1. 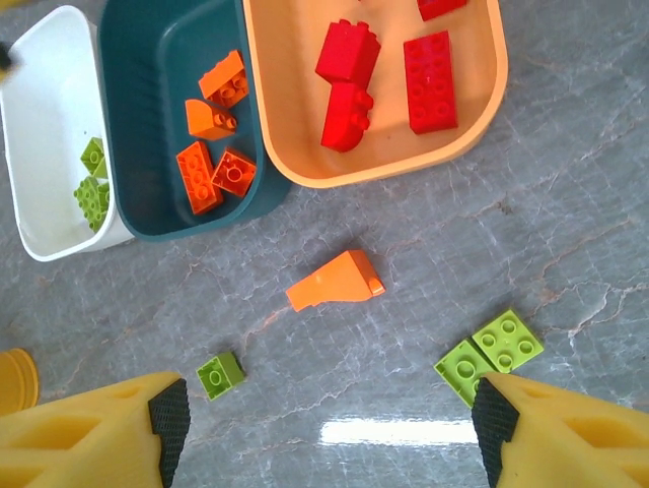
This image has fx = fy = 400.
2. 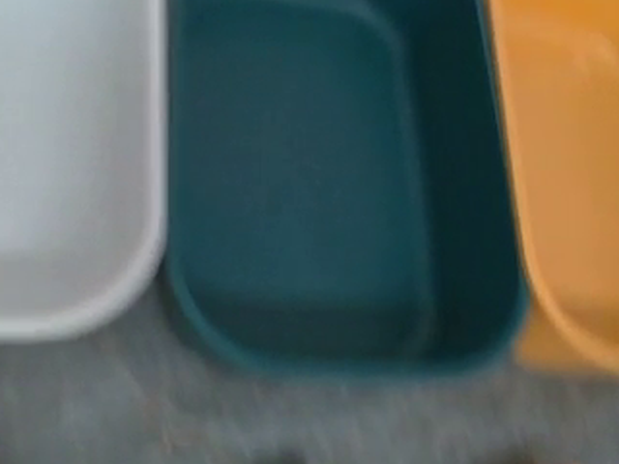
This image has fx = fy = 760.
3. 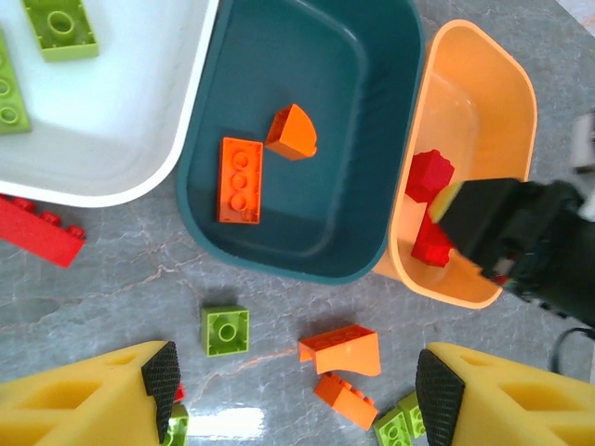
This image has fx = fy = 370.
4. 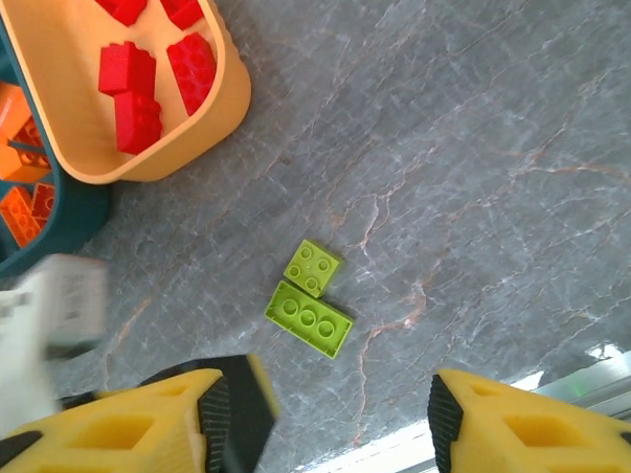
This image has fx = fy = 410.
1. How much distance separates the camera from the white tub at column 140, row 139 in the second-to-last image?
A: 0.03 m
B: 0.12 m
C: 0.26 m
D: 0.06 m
C
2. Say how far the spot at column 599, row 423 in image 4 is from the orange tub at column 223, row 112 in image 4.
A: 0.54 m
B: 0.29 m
B
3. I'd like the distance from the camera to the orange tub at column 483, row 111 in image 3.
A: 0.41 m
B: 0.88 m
A
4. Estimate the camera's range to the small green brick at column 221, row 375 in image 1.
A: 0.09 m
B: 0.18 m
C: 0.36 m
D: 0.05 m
C
